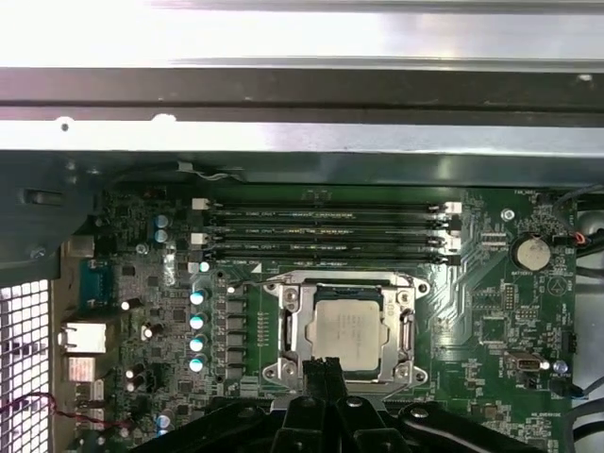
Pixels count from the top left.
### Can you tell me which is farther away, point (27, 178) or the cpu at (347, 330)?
The cpu at (347, 330).

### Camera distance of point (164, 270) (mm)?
235 mm.

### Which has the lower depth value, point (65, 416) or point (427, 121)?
Point (427, 121).

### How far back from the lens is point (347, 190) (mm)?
231 mm.

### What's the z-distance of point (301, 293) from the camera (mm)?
226 mm.

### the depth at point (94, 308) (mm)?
229 mm.

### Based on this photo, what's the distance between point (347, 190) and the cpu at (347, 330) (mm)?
85 mm.

